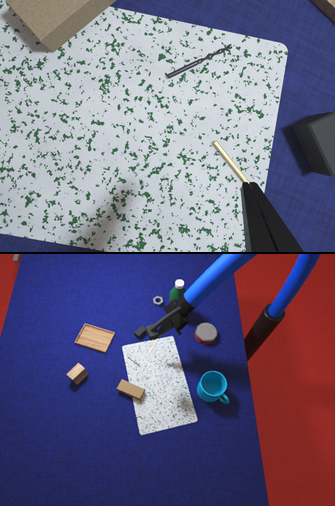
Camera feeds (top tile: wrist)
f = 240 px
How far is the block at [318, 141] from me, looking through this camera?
19.3 centimeters

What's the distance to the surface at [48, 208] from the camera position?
20.5 centimeters

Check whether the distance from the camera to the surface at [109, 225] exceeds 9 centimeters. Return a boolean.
true

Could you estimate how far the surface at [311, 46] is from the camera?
22.3 centimeters

